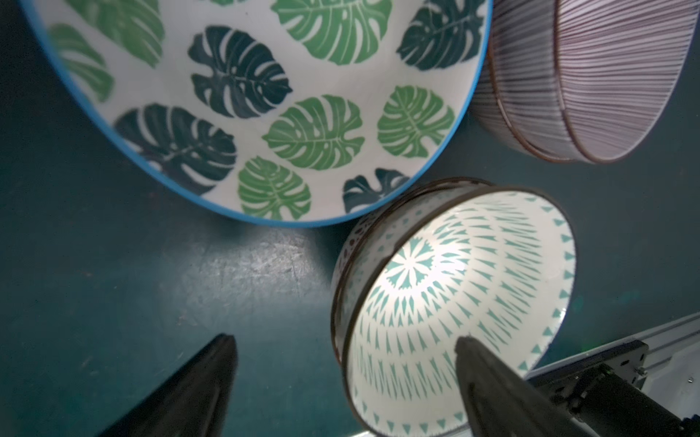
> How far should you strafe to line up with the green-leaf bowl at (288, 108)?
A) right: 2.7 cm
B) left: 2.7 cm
B) left: 2.7 cm
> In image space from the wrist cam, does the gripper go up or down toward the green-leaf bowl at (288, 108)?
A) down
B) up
B) up
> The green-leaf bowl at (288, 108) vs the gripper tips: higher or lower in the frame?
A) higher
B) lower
A) higher
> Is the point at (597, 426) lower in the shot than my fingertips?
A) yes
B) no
A) yes
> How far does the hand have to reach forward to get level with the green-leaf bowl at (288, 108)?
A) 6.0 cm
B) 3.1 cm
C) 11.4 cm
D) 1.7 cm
A) 6.0 cm
